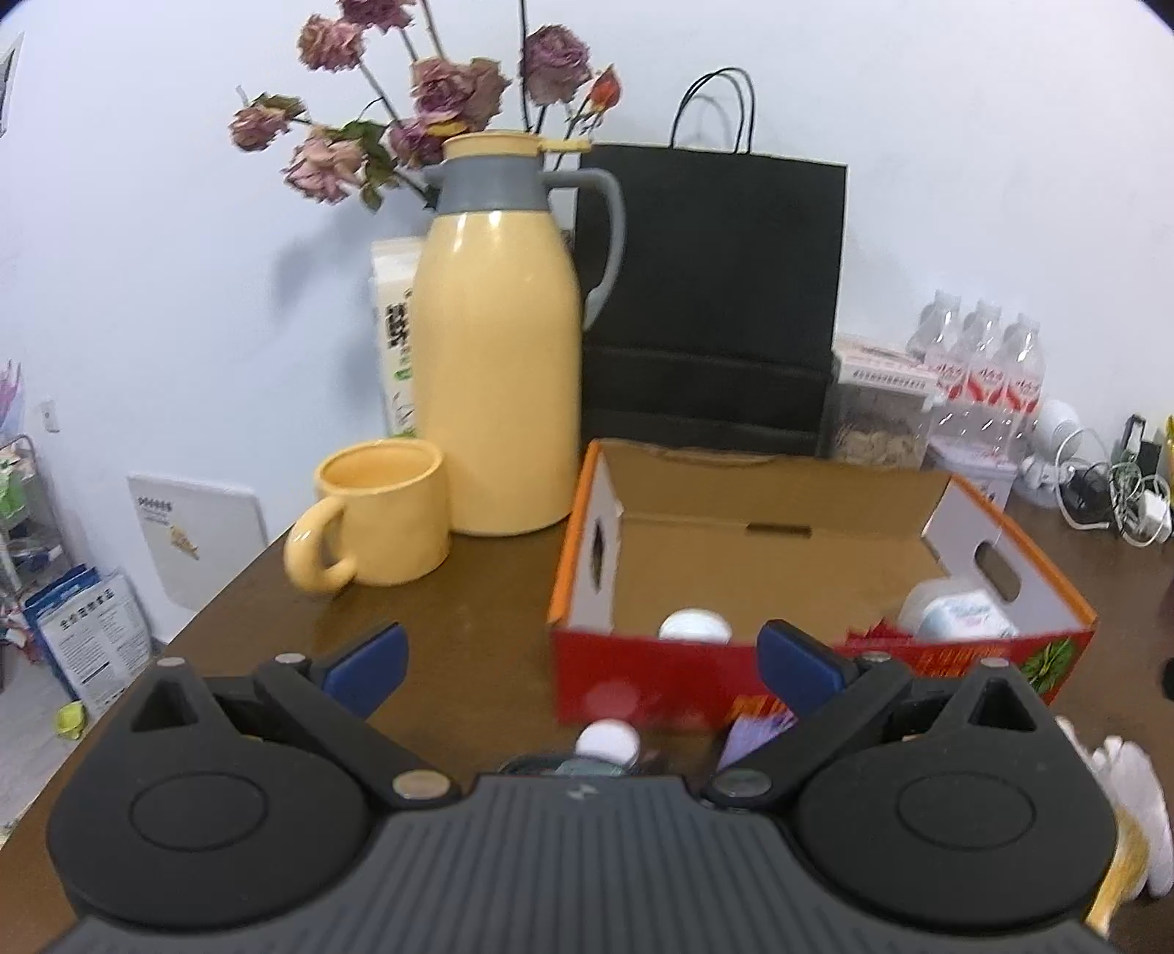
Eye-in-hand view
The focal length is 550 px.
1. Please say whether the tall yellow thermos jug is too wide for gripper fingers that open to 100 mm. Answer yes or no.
yes
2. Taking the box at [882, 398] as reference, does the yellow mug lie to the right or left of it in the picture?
left
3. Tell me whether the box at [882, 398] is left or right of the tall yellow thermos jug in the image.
right
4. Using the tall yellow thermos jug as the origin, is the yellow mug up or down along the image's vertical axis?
down
